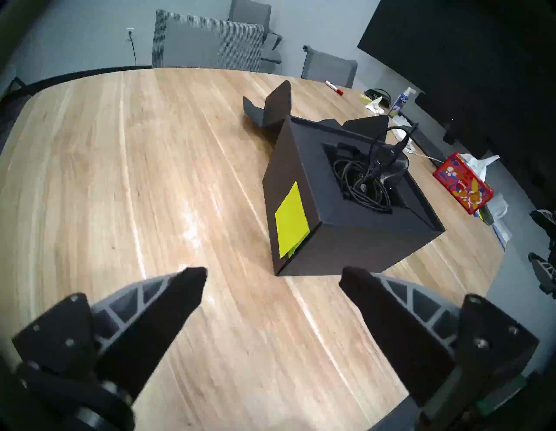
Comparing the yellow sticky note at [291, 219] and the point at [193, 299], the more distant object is the yellow sticky note at [291, 219].
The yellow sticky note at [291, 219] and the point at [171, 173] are 256 millimeters apart.
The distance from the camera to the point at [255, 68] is 883 millimeters.
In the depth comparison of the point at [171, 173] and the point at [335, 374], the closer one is the point at [335, 374].
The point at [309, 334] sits 290 millimeters from the camera.
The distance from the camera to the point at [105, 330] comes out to 58 millimeters.
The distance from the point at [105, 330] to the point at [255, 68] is 1074 millimeters.
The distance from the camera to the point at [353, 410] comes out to 239 millimeters.
